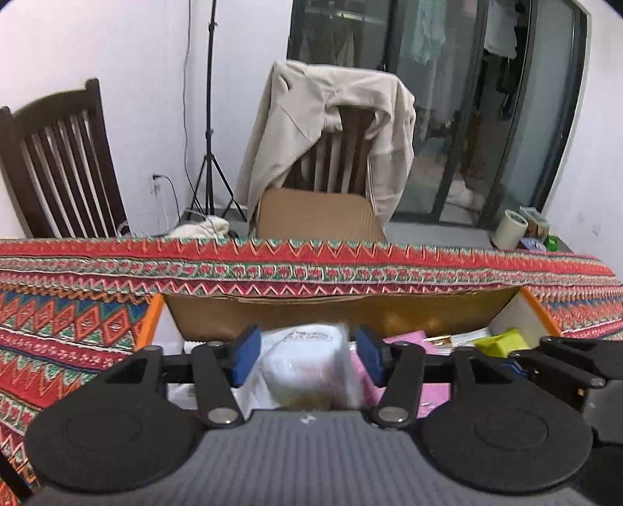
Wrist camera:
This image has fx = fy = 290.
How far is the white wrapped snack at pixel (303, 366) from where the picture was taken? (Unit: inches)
The camera is separated from the white wrapped snack at pixel (303, 366) by 5.1 in.

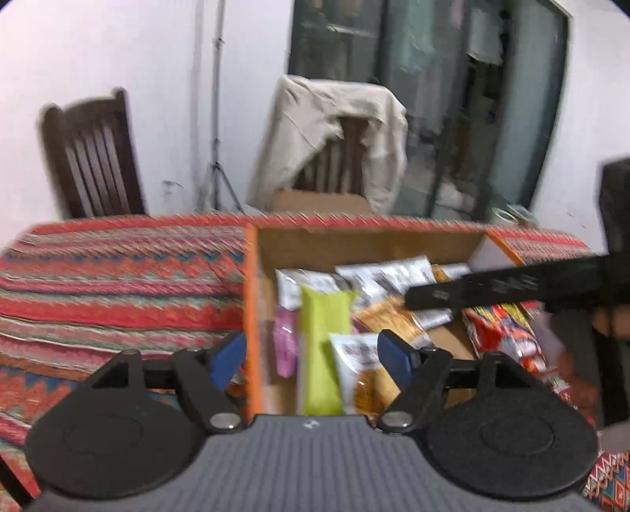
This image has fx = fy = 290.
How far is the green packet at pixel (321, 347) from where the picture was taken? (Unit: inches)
The camera is separated from the green packet at pixel (321, 347) by 8.4 in.

